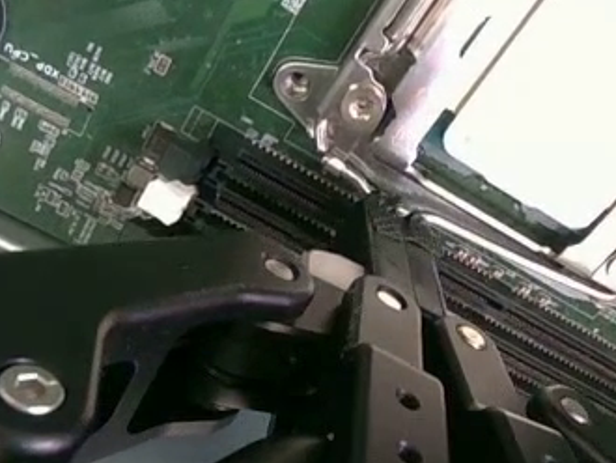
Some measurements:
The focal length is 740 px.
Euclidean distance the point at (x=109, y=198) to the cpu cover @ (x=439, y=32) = 8.1 cm
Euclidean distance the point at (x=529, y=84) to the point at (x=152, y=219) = 7.9 cm
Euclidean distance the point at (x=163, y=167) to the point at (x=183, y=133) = 1.7 cm
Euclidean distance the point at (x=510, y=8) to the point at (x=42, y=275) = 9.3 cm
